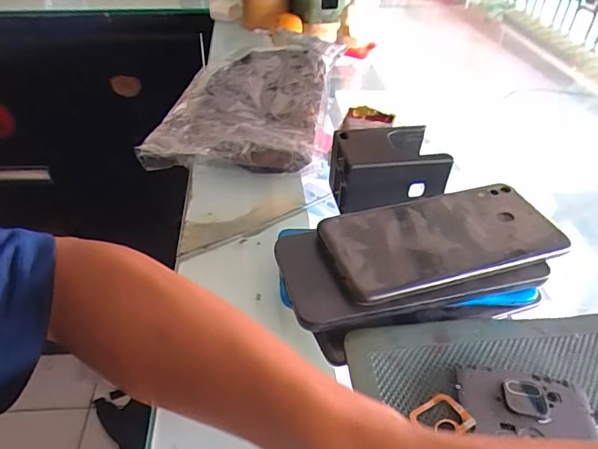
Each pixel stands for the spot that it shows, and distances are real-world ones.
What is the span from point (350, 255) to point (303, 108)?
0.799 ft

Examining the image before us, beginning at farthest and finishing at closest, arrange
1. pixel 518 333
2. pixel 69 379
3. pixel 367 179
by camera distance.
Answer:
pixel 69 379 → pixel 367 179 → pixel 518 333

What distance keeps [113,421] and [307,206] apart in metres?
1.22

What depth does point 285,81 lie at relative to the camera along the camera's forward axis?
0.54m

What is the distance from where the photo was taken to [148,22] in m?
0.89

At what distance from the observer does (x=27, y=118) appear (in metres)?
1.04

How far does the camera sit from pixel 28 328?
0.27m

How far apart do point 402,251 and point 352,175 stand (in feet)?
0.27

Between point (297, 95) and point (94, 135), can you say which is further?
point (94, 135)

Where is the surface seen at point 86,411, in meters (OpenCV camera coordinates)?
(-0.631, 0.556, 1.316)

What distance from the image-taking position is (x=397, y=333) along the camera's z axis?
27.6 cm

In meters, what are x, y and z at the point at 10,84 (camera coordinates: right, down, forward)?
(-0.693, -0.336, 1.073)

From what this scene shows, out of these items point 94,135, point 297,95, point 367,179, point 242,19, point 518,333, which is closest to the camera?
point 518,333

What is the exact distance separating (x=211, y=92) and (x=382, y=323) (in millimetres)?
351

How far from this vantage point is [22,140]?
983 mm

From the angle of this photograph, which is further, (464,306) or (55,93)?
(55,93)

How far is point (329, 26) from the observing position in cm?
73.2

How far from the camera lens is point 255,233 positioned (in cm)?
36.3

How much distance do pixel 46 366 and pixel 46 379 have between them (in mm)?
39

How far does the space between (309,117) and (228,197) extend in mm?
132

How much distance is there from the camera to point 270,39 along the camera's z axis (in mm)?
676

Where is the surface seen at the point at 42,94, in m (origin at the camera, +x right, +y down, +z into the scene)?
(-0.587, -0.298, 1.027)

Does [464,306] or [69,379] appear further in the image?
[69,379]
